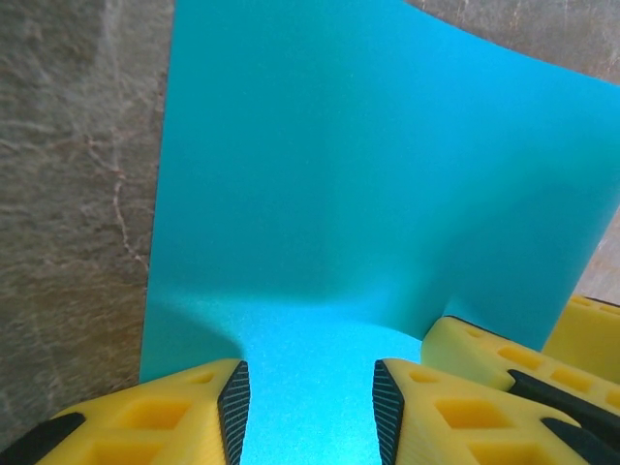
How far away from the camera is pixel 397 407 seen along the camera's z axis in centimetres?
7.2

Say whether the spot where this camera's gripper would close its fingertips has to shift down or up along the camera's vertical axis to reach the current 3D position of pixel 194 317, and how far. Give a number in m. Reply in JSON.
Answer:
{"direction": "up", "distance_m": 0.018}

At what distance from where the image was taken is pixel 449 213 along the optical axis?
0.378 feet

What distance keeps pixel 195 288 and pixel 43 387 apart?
0.030 metres

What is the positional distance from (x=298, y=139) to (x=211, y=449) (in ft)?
0.190

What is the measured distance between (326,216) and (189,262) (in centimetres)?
3.3

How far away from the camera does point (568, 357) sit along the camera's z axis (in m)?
0.161

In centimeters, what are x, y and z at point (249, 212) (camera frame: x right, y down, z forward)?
(-1.1, -0.4, 7.5)

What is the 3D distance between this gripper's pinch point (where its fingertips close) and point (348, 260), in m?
0.030

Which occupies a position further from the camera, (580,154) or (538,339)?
(538,339)

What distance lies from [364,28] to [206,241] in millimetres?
51

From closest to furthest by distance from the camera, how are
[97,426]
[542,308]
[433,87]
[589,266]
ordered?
[97,426] < [433,87] < [542,308] < [589,266]

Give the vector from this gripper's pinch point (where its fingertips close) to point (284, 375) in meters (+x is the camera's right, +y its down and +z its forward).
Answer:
(-0.007, 0.004, 0.010)

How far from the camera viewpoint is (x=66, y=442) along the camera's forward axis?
57mm

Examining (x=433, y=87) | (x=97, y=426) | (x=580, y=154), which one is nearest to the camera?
(x=97, y=426)

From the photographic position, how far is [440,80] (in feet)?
0.297

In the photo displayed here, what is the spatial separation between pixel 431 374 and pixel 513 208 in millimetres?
81

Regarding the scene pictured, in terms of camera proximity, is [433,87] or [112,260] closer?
[112,260]

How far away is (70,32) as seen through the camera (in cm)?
4.7

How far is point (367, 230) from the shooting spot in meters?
0.098

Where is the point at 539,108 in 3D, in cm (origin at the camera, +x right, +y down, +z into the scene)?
(7.2, -3.9, 11.7)

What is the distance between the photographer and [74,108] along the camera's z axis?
0.166 feet

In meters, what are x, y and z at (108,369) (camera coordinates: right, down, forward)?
(-0.037, 0.026, 0.071)

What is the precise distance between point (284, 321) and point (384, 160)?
0.046m

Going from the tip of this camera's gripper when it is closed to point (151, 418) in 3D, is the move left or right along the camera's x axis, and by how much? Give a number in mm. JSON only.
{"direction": "left", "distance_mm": 30}

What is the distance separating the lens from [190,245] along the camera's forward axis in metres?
0.070
